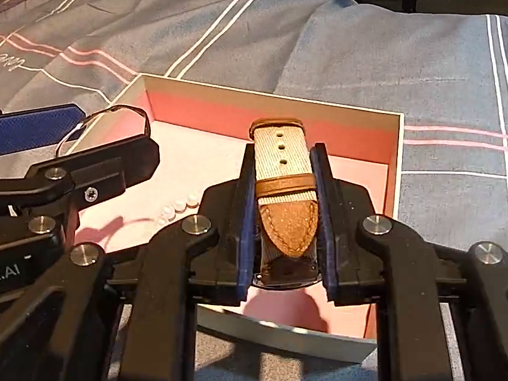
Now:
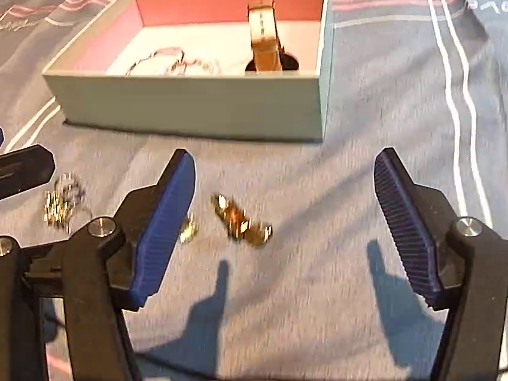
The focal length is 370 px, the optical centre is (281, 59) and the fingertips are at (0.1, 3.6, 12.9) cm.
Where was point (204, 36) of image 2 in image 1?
[226, 155]
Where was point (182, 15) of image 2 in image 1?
[204, 121]
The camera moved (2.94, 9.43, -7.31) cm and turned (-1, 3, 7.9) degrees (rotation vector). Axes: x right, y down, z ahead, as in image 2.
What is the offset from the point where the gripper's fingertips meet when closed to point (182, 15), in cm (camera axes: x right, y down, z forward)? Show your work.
Match in image 1: (204, 121)
Lens distortion: small
Without the rotation = (204, 121) rotated by (1, -3, -7.9) degrees = (193, 126)
Parallax in y = 126 - 15 = 111 px
Pixels from centre = 126 - 59 = 67 px
Depth = (focal length * move down - pixels from centre * move ahead) / parallax = (370 * 9.43 - 67 * (-7.31)) / 111 = (3489.1 - (-489.77)) / 111 = 3978.87 / 111 = 35.8 cm
Right of the camera ≈ -9.9 cm
Down from the camera ≈ -4.4 cm
Offset = (right, down, depth) - fingertips = (-9.9, -4.4, 35.8) - (0.1, 3.6, 12.9) = (-10.0, -8.0, 22.9) cm
Is that point where the fingertips would close? no
